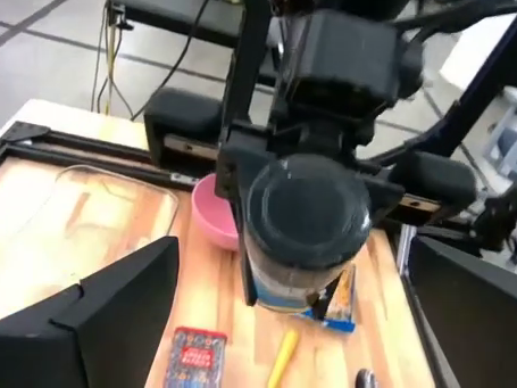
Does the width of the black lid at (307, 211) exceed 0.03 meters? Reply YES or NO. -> YES
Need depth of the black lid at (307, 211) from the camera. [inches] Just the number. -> 5.0
